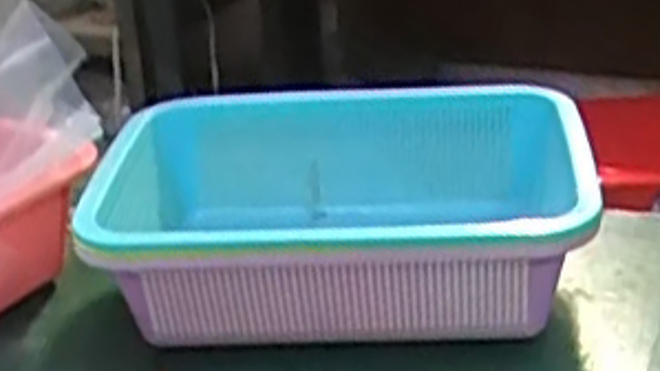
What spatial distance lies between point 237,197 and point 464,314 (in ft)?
0.60

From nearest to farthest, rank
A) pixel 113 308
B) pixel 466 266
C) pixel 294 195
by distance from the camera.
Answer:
pixel 466 266 < pixel 113 308 < pixel 294 195

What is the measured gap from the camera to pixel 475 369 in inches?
23.92

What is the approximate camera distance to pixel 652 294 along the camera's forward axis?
2.231 feet

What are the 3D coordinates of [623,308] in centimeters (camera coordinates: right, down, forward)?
(16.6, 6.9, 69.2)

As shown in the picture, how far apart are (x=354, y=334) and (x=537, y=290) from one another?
0.322 ft

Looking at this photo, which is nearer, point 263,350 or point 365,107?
point 263,350

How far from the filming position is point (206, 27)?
1857mm

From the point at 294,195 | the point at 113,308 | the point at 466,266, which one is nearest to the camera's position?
the point at 466,266

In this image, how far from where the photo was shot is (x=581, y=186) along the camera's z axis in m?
0.58

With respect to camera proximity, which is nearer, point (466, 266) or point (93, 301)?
point (466, 266)

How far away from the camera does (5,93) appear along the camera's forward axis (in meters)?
0.74

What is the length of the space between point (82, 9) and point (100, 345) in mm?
1265

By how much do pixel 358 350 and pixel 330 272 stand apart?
0.05 m

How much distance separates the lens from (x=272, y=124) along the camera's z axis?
724 mm

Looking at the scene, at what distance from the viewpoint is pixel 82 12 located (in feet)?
6.04

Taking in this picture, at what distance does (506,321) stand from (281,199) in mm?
177

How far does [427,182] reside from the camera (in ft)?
2.35

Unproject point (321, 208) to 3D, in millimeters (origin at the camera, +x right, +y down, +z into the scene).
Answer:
(-5, 14, 732)

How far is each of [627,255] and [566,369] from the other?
0.423 ft

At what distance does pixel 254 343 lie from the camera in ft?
2.06

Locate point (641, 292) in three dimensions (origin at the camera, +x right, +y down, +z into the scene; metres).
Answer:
(0.174, 0.060, 0.683)

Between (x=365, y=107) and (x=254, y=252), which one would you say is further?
(x=365, y=107)
